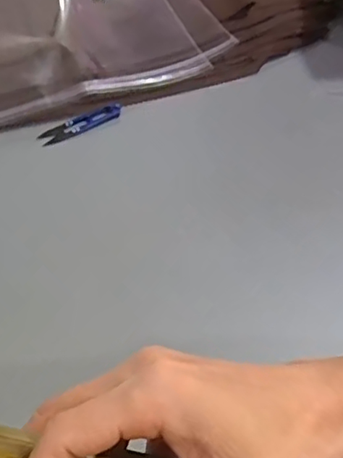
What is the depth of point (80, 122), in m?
0.64
